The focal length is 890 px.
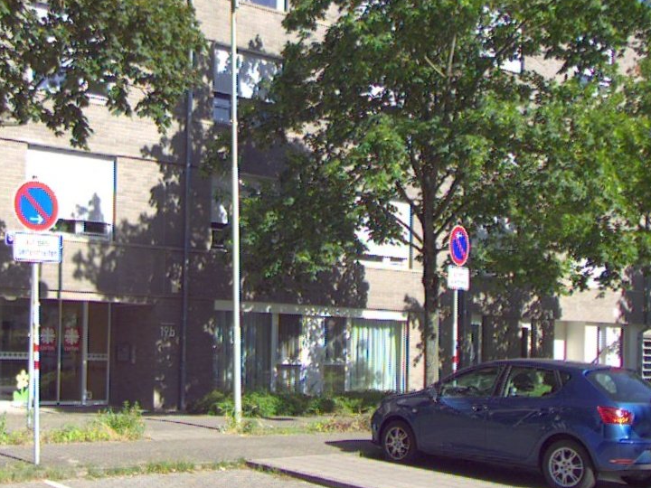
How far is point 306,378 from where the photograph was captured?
1915 cm

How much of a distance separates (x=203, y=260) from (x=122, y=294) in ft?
7.16

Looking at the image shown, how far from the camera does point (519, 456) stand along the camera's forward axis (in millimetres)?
10664

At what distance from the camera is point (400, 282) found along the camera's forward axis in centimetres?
2439

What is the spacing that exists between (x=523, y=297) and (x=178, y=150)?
12.3m

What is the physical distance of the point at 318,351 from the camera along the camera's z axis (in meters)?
22.7

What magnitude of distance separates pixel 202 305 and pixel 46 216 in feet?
33.3

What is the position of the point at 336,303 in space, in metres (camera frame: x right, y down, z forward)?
(0.23, 1.46, 23.01)

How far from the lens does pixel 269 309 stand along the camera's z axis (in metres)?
21.8

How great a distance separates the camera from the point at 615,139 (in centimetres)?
1610

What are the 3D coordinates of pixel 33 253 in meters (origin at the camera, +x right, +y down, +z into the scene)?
(-3.42, 0.09, 10.13)

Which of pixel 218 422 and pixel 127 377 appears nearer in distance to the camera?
pixel 218 422

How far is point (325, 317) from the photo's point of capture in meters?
23.1

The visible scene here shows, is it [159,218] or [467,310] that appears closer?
[159,218]

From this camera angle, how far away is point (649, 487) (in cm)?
1062

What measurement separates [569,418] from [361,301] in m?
13.6

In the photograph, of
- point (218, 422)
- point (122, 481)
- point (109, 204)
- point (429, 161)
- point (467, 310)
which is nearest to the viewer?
point (122, 481)

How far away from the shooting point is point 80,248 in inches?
723

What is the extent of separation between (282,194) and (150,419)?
420 cm

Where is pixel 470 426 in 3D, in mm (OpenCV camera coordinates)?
(1717, 2128, 11054)

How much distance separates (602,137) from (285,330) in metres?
9.97

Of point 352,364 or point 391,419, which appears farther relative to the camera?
point 352,364

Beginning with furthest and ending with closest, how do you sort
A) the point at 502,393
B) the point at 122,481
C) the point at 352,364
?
the point at 352,364 > the point at 502,393 > the point at 122,481
